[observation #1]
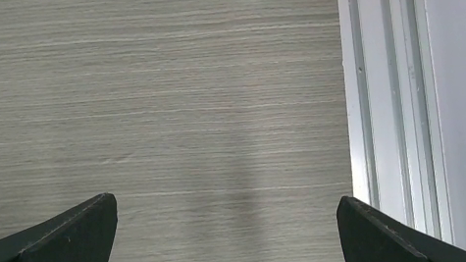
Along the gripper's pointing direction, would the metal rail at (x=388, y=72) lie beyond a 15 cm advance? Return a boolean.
true
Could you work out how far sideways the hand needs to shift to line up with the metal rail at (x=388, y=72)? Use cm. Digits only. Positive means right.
14.4
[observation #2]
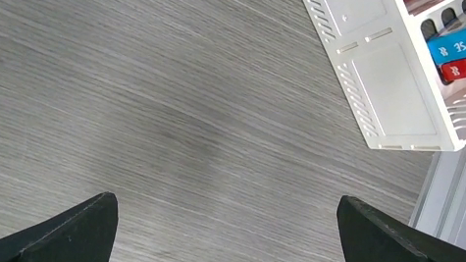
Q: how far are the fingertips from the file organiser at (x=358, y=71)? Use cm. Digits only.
17.6
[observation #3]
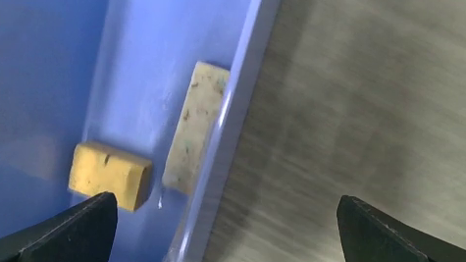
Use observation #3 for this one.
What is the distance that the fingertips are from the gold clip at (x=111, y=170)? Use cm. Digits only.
5.1
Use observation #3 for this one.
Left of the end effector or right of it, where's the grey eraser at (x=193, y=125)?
left
